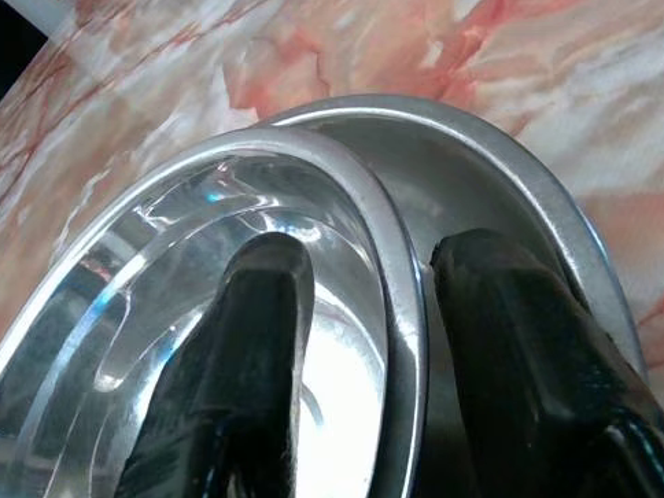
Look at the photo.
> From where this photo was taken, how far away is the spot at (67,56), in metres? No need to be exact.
0.62
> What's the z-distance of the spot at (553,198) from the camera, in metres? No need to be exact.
0.12
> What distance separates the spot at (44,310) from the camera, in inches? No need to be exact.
7
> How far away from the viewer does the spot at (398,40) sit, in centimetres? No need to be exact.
23
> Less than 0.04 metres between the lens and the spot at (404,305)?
no
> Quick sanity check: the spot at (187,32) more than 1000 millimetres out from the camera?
no
